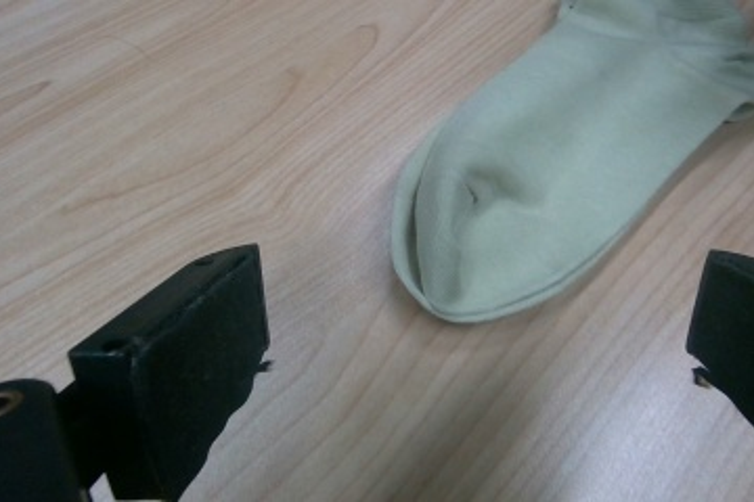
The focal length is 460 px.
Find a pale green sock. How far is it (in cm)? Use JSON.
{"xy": [535, 174], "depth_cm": 16.4}
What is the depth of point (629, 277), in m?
0.157
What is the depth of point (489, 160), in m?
0.155
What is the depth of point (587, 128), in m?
0.174
